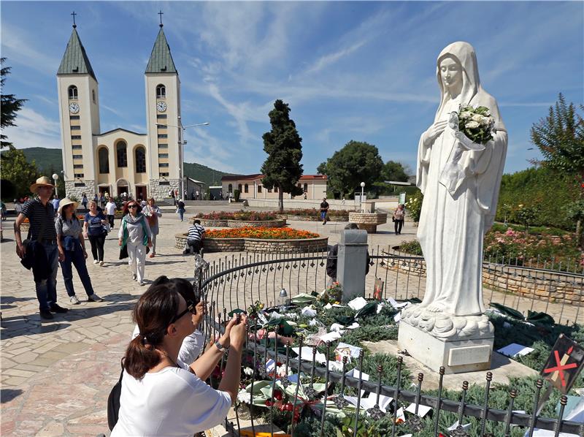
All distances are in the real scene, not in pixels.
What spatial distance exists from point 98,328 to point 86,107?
173ft

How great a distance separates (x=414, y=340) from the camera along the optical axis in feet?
11.9

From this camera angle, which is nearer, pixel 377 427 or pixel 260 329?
pixel 377 427

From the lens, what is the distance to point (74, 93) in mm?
47438

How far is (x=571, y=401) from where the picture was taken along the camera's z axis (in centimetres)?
269

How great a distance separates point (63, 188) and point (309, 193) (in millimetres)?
42942

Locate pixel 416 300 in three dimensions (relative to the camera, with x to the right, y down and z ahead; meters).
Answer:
(2.12, 1.40, 5.68)

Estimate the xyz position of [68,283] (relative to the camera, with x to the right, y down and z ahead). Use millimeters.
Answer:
(-4022, 1174, 6012)

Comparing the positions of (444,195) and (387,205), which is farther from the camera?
(387,205)

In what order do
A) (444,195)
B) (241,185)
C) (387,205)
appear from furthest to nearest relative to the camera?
(241,185) → (387,205) → (444,195)

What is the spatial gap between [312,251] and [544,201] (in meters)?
10.5

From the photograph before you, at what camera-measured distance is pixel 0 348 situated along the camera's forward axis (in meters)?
4.32

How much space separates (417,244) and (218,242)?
6.93 metres

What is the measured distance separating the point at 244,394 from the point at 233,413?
18cm

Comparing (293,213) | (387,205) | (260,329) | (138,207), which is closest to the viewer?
(260,329)

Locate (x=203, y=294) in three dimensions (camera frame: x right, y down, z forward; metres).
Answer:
(-0.99, 0.85, 3.75)

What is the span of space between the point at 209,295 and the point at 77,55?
181 feet

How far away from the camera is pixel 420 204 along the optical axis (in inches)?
714

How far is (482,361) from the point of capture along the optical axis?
3326 mm

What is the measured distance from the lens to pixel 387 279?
28.8 ft

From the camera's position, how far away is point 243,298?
6.96 m

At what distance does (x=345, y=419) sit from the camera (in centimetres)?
254

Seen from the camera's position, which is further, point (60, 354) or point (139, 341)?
point (60, 354)
